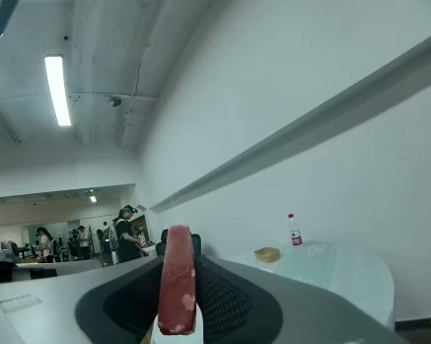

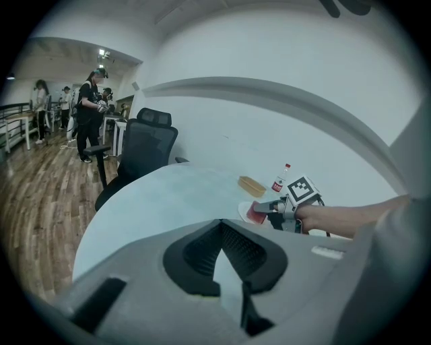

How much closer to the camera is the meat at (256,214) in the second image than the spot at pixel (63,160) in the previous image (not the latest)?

1.89 metres.

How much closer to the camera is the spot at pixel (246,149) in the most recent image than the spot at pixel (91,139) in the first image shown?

1.79 metres.

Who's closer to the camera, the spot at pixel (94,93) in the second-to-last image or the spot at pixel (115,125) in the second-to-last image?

The spot at pixel (94,93) in the second-to-last image.

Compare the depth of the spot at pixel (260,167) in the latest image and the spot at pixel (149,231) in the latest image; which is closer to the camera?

The spot at pixel (149,231) in the latest image.

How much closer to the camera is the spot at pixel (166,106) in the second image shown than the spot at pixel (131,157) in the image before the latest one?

1.89 metres.

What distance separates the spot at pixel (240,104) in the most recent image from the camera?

0.82 metres.

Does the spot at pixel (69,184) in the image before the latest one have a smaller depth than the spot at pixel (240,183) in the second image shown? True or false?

False.

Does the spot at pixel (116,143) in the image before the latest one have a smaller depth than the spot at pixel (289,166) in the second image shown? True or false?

False.

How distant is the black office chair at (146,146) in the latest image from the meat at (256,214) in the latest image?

1.07 metres.

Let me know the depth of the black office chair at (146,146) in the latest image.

0.86 metres.

